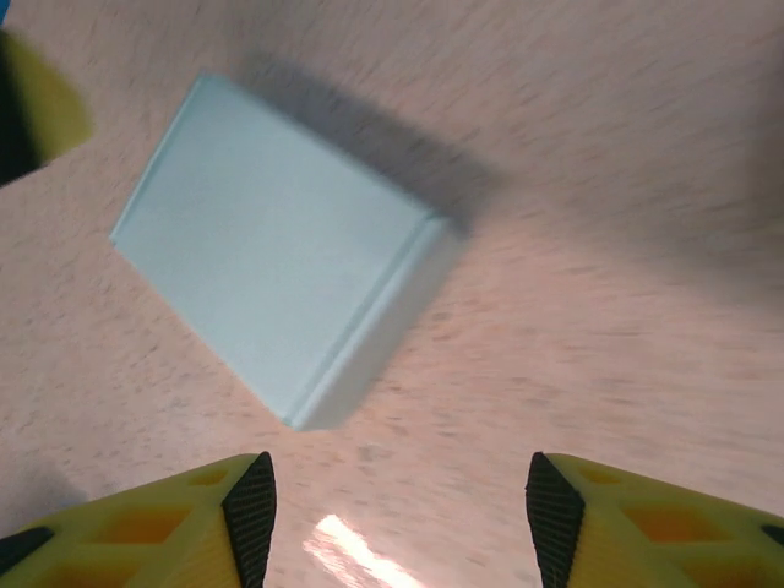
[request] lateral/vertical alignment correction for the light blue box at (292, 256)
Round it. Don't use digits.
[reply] Left by four centimetres, up by zero centimetres.
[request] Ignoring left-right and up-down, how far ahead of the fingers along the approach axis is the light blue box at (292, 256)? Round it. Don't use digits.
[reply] Twelve centimetres.
